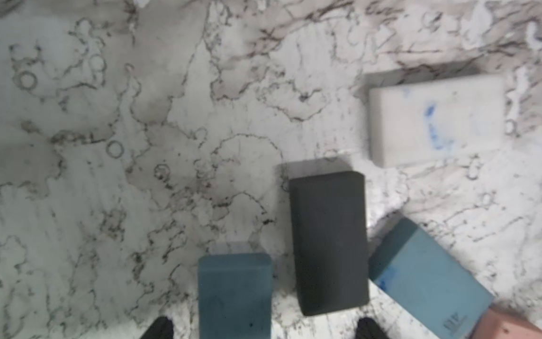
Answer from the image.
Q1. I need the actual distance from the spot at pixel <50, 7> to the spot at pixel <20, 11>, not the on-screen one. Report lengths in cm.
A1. approx 0.8 cm

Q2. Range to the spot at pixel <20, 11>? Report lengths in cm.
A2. Its depth is about 8.3 cm.

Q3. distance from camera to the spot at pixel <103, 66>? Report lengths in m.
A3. It's about 0.090 m away.

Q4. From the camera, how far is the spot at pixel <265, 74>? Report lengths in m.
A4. Approximately 0.098 m.

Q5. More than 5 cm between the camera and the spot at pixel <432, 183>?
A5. yep

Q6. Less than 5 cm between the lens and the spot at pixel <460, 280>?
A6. nope

